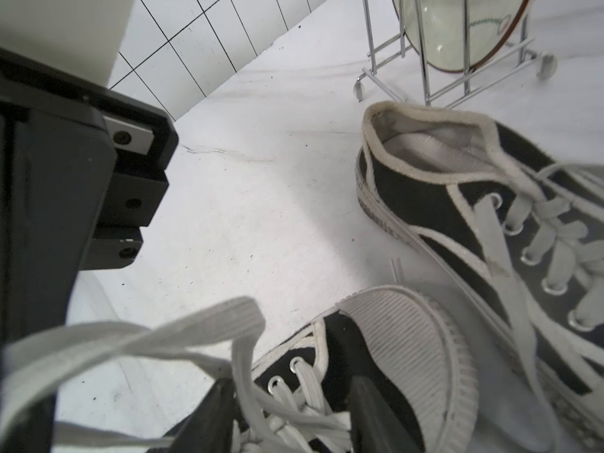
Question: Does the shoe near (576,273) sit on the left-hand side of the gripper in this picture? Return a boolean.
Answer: False

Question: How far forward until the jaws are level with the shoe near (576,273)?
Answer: I'd say 4.1 centimetres.

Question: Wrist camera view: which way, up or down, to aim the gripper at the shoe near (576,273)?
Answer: The answer is up.

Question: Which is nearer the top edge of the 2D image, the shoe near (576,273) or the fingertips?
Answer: The shoe near (576,273) is closer to the top edge than the fingertips.

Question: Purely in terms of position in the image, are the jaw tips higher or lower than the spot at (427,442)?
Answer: The jaw tips are higher in the image.

